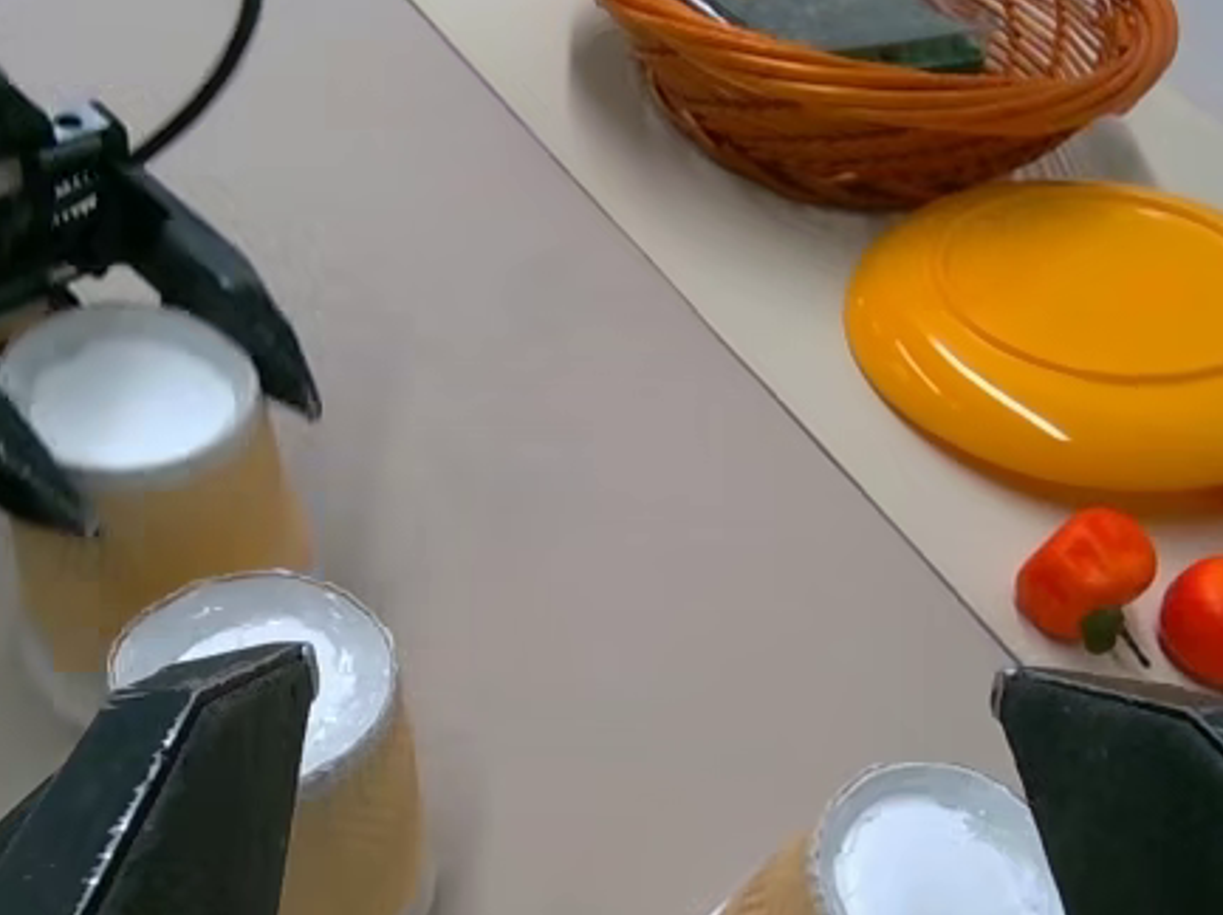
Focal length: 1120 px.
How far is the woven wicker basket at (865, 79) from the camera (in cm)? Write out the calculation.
Actual span ~ 22.3 cm
Edge pixels: (648, 79), (1153, 79)
Span in pixels = 1153 - 648 = 505 px
Distance from the camera = focal length * actual span / span in pixels = 1120 * 22.3 / 505 = 49.5 cm
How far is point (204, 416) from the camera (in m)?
0.25
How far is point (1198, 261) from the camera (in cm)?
43.8
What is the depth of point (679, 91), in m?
0.50
